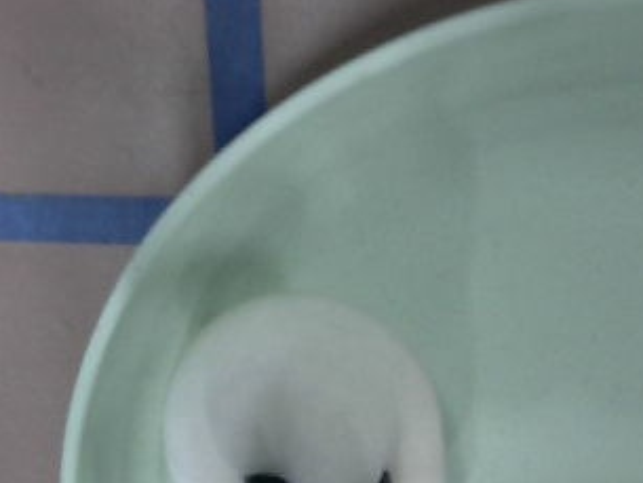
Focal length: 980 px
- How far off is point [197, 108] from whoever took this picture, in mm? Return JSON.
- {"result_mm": 177}
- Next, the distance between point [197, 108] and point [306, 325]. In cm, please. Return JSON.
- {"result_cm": 4.4}
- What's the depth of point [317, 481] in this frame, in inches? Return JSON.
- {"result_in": 6.0}
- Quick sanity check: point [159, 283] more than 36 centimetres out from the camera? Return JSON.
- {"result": false}
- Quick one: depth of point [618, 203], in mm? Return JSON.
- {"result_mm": 172}
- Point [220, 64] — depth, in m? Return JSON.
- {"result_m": 0.174}
